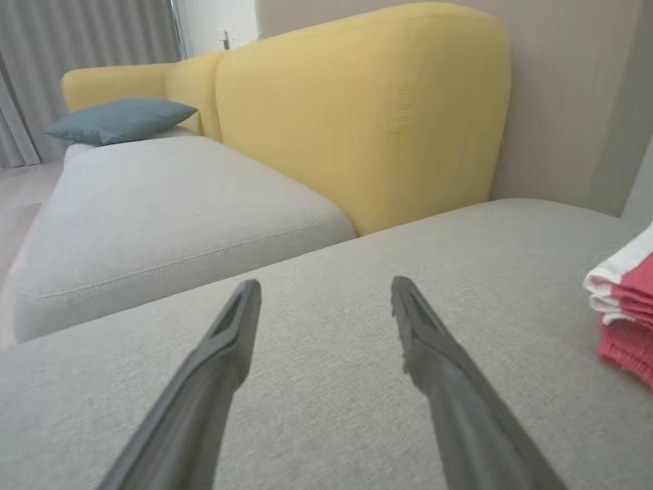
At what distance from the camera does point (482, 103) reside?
24.31 inches

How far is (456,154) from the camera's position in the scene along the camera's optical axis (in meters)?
0.63

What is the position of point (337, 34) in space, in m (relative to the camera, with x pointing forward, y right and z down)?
(0.673, 0.021, -0.421)

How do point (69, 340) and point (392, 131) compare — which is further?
point (392, 131)

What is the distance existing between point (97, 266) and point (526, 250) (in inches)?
22.44

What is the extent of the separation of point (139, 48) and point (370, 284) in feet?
12.08

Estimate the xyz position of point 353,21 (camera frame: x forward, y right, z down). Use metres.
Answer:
(0.650, 0.052, -0.432)

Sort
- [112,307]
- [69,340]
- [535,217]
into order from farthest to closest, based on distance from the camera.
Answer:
[535,217]
[112,307]
[69,340]

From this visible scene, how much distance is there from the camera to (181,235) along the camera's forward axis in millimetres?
532

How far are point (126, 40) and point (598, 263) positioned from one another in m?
3.79

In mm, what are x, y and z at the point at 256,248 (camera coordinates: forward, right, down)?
(550, -115, 7)

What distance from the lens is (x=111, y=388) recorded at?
0.760 ft

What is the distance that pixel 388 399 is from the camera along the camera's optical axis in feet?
0.69

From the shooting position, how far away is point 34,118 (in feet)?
9.11

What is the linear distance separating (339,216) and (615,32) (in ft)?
1.77

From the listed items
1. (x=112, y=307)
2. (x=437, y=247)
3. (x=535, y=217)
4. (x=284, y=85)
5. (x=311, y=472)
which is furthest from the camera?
(x=284, y=85)

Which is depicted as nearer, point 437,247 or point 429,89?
point 437,247

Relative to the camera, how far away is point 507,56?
2.047ft

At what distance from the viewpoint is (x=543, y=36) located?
0.60 meters

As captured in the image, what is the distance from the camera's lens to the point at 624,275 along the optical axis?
212mm

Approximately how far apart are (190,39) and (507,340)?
3266mm

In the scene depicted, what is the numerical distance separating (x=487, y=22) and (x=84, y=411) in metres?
0.78

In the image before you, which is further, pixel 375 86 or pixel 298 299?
pixel 375 86
